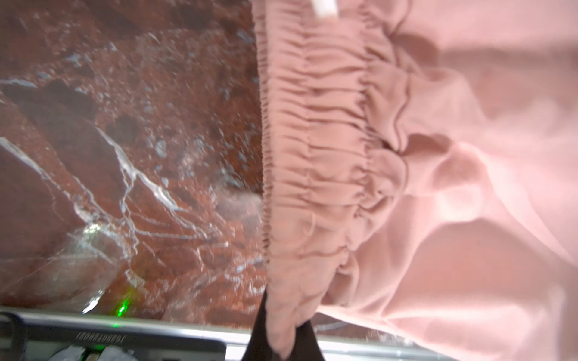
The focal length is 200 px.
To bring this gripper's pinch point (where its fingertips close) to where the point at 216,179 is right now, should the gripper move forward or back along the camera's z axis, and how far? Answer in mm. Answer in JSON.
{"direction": "forward", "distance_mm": 27}

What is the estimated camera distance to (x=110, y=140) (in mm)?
106

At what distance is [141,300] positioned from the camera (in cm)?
15.6

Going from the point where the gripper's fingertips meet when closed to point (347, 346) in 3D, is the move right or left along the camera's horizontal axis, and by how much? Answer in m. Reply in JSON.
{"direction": "right", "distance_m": 0.064}

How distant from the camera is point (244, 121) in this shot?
10.9 cm

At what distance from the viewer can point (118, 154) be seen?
0.358 feet

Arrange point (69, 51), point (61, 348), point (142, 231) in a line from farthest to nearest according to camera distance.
1. point (61, 348)
2. point (142, 231)
3. point (69, 51)

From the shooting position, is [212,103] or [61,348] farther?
[61,348]

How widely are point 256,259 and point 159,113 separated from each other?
10.7 cm

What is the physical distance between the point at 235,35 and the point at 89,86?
0.072 m

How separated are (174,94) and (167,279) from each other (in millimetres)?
124

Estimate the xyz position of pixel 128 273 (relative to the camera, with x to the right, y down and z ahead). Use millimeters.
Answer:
(-113, 62, 144)

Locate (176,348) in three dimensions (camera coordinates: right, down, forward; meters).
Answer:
(-0.099, 0.140, 0.180)

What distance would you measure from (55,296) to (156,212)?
10.6 cm

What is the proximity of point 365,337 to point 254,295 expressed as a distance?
0.435 ft

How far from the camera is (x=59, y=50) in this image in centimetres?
8.8

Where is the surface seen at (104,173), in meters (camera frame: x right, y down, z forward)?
(-0.103, -0.003, 0.113)

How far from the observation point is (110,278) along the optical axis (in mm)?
144

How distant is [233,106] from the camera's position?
0.345 ft

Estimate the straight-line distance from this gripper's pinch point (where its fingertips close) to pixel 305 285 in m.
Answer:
0.016

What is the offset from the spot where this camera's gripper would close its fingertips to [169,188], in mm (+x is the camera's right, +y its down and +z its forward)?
(-70, -46, 26)

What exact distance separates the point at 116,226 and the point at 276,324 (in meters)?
0.121

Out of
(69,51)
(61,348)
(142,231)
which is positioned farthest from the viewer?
(61,348)

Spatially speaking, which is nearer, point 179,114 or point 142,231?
point 179,114

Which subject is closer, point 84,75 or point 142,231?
point 84,75

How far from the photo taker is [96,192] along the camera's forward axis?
0.383ft

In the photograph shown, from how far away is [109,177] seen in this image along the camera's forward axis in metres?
0.114
